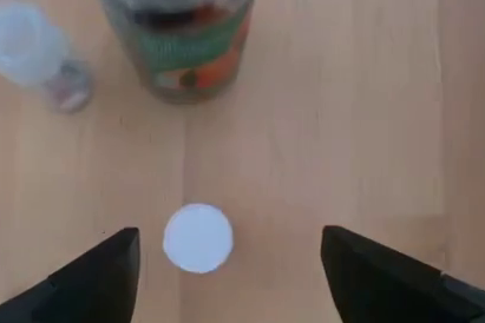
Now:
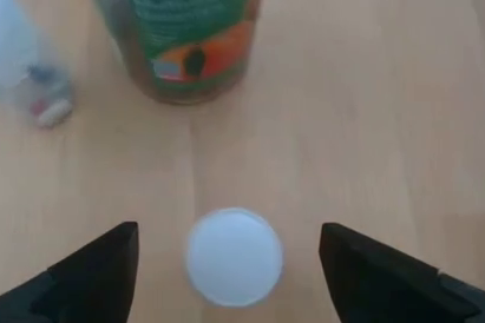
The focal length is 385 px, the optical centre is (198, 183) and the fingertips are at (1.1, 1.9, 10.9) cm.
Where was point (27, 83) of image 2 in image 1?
[55, 77]
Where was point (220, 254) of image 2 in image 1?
[188, 239]
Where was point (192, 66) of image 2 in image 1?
[187, 83]
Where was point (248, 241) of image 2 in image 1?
[209, 230]
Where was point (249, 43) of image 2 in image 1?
[238, 61]
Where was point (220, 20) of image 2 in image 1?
[210, 54]
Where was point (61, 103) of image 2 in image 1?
[81, 93]
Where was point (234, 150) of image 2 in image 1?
[219, 147]
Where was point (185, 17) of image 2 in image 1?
[183, 52]
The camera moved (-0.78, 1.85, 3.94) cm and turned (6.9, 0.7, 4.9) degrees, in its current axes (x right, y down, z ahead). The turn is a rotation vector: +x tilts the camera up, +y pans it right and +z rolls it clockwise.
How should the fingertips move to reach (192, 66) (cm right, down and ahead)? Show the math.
Same point in image 1: (187, 83)
Lens distortion: small
Corrected for the turn = (187, 83) rotated by (-6.9, -0.7, -4.9) degrees = (176, 133)
Disparity in y = 133 - 66 = 67 px
Pixels from centre = 133 - 183 = -50 px
Depth = (focal length * move down - pixels from centre * move ahead) / disparity = (385 * 1.85 - (-50) * 3.94) / 67 = (712.25 - (-197)) / 67 = 909.25 / 67 = 13.6 cm
Right of the camera = (x - centre x) * depth / focal length = (192 - 198) * 13.6 / 385 = -0.2 cm
Down from the camera = (y - centre y) * depth / focal length = (66 - 183) * 13.6 / 385 = -4.1 cm
Offset = (right, down, depth) - fingertips = (-0.2, -4.1, 13.6) - (1.1, 1.9, 10.9) = (-1.3, -6.0, 2.7) cm
Between the fingers? no
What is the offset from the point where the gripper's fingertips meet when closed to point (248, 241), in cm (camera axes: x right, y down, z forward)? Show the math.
Same point in image 1: (209, 230)
Lens distortion: small
Corrected for the turn = (209, 230) rotated by (-6.9, -0.7, -4.9) degrees = (211, 277)
Disparity in x = 211 - 248 = -37 px
Pixels from centre = 211 - 198 = 13 px
Depth = (focal length * move right - pixels from centre * move ahead) / disparity = (385 * (-0.78) - 13 * 3.94) / (-37) = (-300.3 - 51.22) / (-37) = -351.52 / (-37) = 9.5 cm
Right of the camera = (x - centre x) * depth / focal length = (248 - 198) * 9.5 / 385 = 1.2 cm
Down from the camera = (y - centre y) * depth / focal length = (241 - 183) * 9.5 / 385 = 1.4 cm
Offset = (right, down, depth) - fingertips = (1.2, 1.4, 9.5) - (1.1, 1.9, 10.9) = (0.1, -0.5, -1.4) cm
Between the fingers? yes
